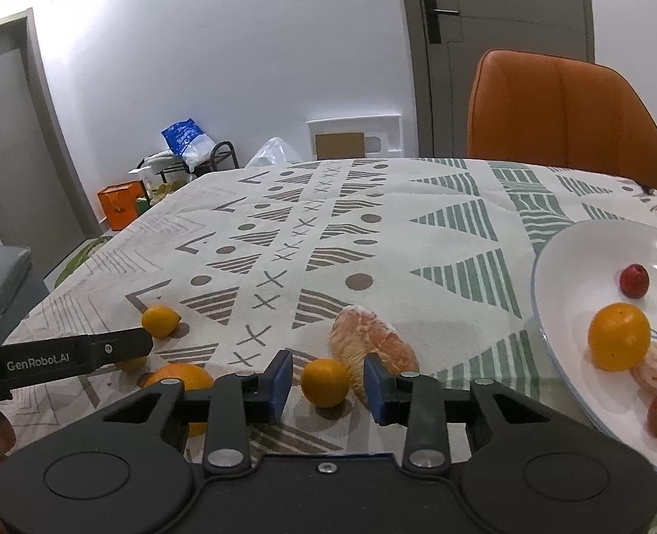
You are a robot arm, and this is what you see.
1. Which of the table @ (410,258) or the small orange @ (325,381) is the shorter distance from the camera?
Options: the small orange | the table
the small orange
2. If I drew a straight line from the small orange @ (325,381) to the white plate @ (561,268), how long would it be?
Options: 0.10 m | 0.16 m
0.16 m
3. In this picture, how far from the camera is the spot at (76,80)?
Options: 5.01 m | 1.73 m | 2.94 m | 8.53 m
1.73 m
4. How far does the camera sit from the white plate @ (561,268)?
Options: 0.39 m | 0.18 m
0.18 m
